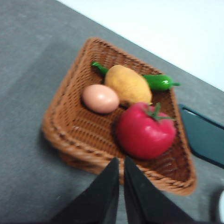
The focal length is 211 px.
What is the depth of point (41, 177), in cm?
23.4
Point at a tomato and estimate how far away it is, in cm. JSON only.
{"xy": [146, 131], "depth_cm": 26.6}
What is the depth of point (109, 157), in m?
0.219
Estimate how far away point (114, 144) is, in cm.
31.2
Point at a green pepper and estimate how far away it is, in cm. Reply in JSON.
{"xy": [157, 81], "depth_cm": 41.3}
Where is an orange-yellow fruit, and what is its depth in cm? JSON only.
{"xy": [128, 84], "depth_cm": 35.2}
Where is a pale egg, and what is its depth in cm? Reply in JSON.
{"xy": [100, 98], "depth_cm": 31.8}
